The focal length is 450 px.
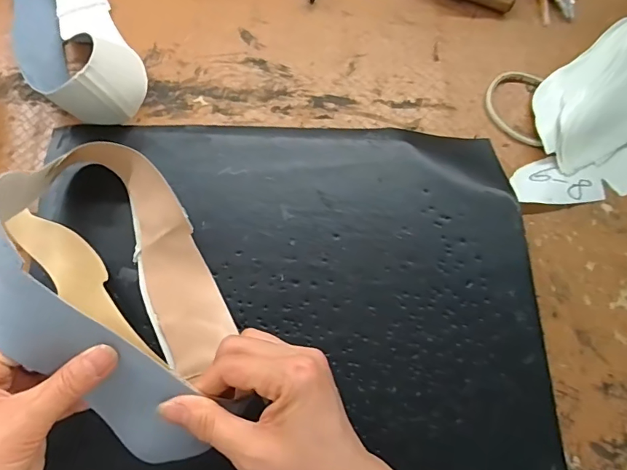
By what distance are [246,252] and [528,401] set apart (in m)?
0.247

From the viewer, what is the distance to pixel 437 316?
0.377 meters

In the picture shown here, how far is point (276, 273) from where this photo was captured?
0.369m

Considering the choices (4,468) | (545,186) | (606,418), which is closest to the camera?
(4,468)

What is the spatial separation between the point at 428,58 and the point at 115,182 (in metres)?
0.341

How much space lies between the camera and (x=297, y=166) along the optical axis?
0.402 meters

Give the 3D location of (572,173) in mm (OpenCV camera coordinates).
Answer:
(243, -59, 460)

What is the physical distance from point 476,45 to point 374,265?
0.918 feet

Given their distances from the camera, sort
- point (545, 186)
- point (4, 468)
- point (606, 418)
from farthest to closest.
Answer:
point (545, 186) > point (606, 418) > point (4, 468)

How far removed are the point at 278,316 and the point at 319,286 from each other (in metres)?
0.041

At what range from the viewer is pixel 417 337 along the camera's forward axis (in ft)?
1.213

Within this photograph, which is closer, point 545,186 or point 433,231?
point 433,231

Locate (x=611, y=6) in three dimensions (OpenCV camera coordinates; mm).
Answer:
(325, -253, 537)

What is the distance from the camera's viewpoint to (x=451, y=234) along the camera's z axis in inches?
15.88

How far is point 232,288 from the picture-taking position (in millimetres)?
360

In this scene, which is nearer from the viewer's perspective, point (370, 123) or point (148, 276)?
point (148, 276)

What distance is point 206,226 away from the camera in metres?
0.373

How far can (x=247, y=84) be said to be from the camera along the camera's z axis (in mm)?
444

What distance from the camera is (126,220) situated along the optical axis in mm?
362

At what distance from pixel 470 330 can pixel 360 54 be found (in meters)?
0.290

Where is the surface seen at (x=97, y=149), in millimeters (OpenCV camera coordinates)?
(-169, -67, 335)

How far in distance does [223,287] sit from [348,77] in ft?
0.827
